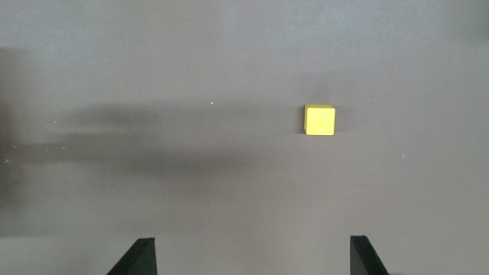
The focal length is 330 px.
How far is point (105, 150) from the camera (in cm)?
65.7
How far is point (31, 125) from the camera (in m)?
0.648
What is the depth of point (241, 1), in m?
0.599
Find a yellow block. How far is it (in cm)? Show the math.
Pixel: (319, 123)
Edges: (319, 104), (319, 134)
Size in pixels = 134 - 104 = 30 px
Actual size: about 5.4 cm
Distance from the camera = focal length * actual size / size in pixels = 330 * 5.4 / 30 = 59.4 cm
